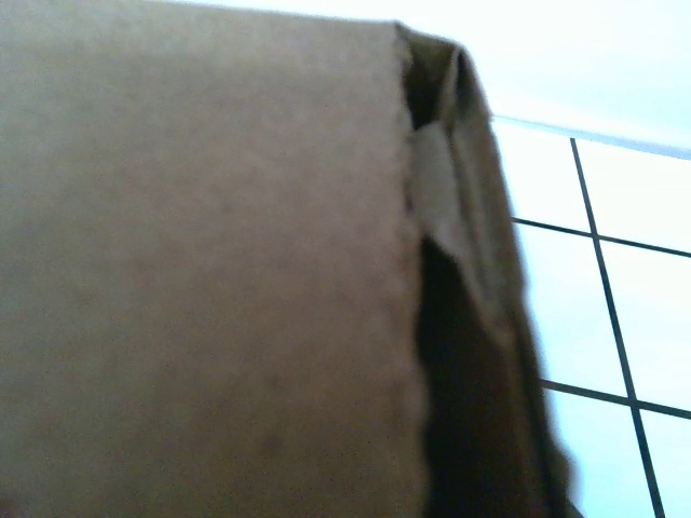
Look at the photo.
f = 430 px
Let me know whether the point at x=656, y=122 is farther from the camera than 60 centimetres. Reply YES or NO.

NO

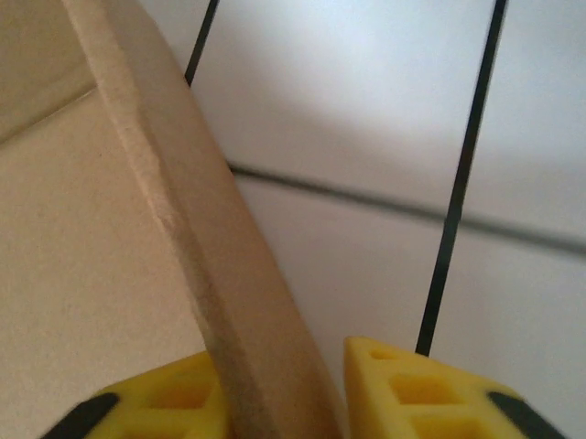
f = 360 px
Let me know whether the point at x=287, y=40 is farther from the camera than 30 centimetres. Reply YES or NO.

NO

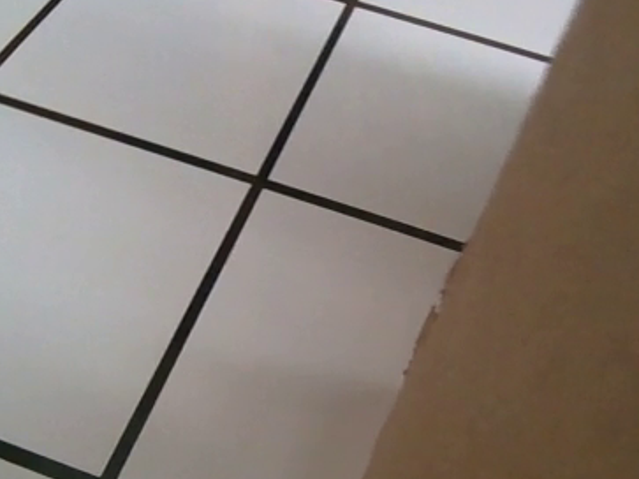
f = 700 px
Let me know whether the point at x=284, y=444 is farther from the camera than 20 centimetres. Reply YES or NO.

NO

